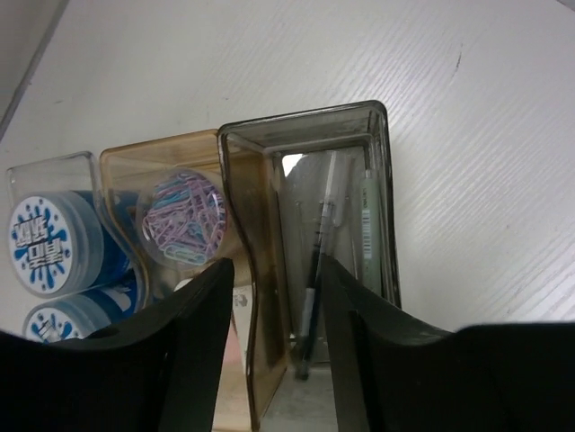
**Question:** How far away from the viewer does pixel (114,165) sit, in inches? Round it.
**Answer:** Approx. 8 inches

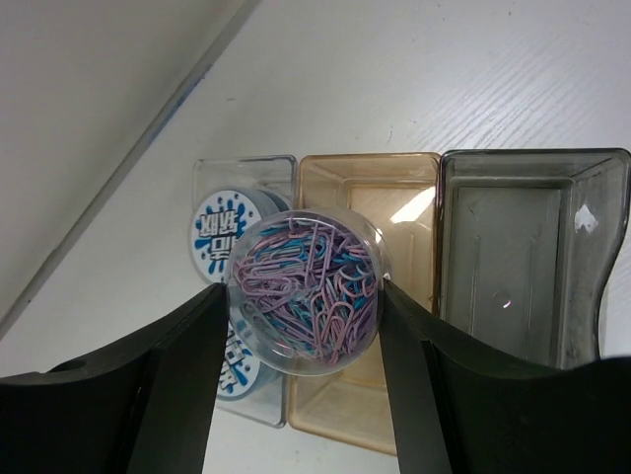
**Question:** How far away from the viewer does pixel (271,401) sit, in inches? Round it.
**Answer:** Approx. 9 inches

